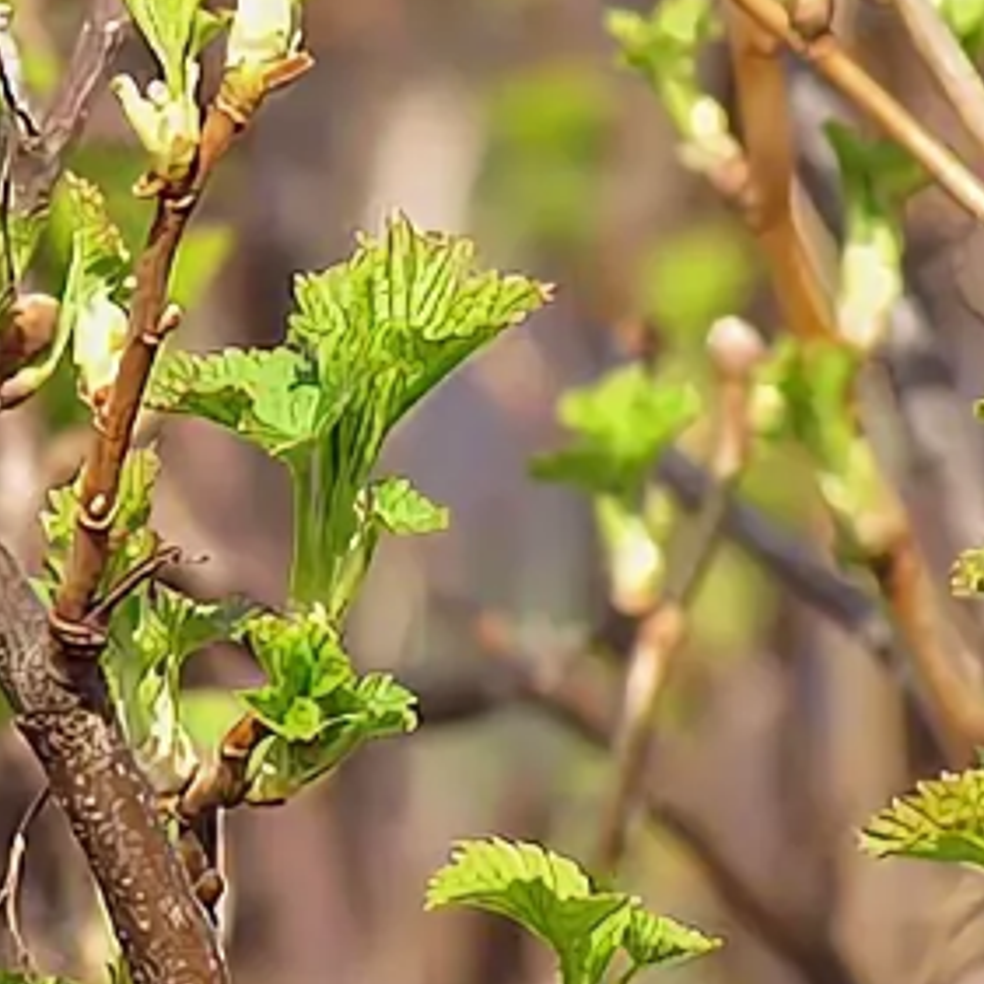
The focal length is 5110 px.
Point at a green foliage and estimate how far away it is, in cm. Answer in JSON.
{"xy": [348, 383], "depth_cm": 48.7}
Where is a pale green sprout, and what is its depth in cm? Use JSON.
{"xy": [576, 943], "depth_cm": 49.7}
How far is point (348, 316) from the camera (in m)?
0.48
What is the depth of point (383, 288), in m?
0.48
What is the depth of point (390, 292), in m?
0.48
